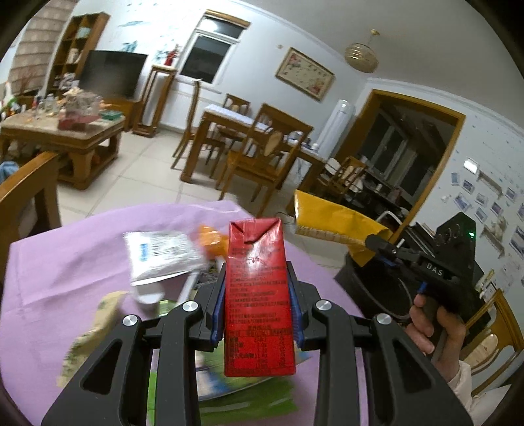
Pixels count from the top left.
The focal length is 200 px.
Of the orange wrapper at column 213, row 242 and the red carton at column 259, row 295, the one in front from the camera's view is the red carton.
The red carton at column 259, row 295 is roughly 0.03 metres across.
